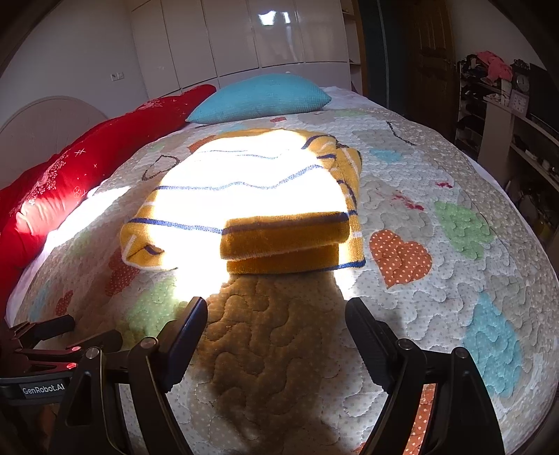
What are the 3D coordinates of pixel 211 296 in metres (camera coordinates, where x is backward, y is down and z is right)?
(-0.163, 0.044, -0.052)

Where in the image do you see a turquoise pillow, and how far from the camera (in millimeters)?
[262,98], 516 millimeters

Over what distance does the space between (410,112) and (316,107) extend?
9.395ft

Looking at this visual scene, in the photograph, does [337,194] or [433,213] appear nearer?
[337,194]

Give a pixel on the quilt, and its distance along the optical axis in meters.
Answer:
(437, 280), 0.135 meters

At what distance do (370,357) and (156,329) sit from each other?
0.508 ft

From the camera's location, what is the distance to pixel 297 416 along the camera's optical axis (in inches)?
3.76

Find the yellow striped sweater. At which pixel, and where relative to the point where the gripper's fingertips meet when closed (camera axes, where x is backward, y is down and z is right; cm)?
(252,207), offset (-2.4, -6.1, -1.8)

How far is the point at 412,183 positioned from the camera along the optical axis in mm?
230

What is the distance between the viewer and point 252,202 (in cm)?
15.6

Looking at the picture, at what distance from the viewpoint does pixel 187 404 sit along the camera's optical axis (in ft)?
0.337

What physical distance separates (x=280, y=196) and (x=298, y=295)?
0.240 ft

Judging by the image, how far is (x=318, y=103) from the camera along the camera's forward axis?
0.510 metres

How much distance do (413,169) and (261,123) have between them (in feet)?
1.294

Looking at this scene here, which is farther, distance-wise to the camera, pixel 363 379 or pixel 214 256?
pixel 214 256

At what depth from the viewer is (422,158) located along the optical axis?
0.271 meters

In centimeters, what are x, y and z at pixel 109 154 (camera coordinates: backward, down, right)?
(-49.1, -27.8, -53.4)

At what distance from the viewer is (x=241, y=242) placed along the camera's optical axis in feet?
0.473

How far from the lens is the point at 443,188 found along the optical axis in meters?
0.214

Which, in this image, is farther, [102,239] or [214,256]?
[102,239]
